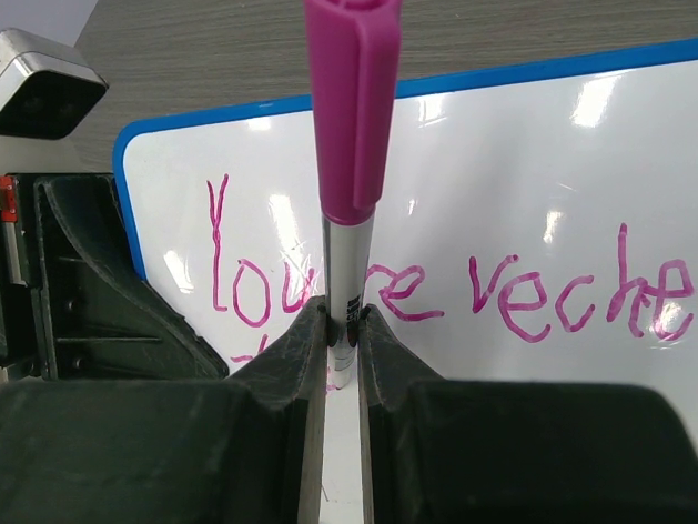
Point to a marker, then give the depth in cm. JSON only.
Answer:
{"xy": [347, 217], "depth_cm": 7.3}

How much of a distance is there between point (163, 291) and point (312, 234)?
8.2 cm

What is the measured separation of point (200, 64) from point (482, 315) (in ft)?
1.379

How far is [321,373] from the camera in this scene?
9.9cm

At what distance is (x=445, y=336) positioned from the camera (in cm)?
16.9

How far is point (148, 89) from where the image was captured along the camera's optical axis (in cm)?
47.4

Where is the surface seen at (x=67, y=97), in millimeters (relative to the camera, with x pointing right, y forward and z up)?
(-127, 194, 74)

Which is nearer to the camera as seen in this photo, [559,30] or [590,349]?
[590,349]

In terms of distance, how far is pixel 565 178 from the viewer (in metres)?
0.139

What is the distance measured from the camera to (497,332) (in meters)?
0.161

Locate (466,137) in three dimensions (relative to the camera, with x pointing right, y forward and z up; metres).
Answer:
(0.040, 0.146, 0.042)

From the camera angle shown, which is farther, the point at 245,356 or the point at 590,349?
the point at 245,356

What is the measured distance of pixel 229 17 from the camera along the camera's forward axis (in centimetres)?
45.9

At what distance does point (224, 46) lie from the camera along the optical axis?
44.5 cm

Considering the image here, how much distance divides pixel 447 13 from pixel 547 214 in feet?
0.895

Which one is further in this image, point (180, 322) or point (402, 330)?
point (180, 322)

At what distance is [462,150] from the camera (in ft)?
0.485

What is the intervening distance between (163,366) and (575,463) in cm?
20.8
